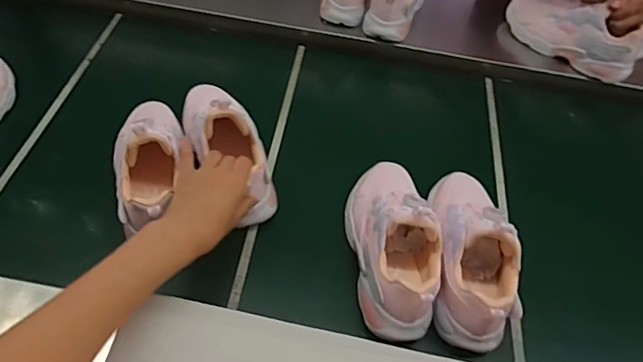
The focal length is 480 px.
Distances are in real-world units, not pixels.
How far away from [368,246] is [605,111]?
0.60 meters

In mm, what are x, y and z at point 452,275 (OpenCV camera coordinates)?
(134, 97, 508)

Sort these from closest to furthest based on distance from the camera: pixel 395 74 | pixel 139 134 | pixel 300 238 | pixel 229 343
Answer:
1. pixel 229 343
2. pixel 139 134
3. pixel 395 74
4. pixel 300 238

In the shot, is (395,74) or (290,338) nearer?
(290,338)

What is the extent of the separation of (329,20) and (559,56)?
15.11 inches

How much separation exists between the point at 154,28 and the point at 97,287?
54.6 cm

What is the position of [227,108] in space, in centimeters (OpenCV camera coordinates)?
(-10.6, -8.2, 54.0)

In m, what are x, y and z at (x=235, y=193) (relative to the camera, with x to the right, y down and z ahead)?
(-0.089, 0.013, 0.498)

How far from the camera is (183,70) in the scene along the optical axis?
32.55 inches

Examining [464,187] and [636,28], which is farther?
[636,28]

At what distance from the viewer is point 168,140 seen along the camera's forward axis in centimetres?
53.3

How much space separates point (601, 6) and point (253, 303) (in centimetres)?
66.9

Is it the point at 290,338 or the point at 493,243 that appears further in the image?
the point at 493,243

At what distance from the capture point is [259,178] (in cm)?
54.8

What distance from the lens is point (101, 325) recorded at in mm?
377

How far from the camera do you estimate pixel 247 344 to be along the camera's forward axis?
0.41 m

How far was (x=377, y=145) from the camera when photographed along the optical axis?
3.227 ft

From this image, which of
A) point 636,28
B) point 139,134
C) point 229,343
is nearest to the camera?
point 229,343

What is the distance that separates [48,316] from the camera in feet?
1.14

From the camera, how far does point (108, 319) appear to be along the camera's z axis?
0.38 metres

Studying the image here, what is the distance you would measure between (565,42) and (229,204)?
62.7 cm

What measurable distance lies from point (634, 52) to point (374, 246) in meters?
0.55

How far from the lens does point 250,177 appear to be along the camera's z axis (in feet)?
1.72
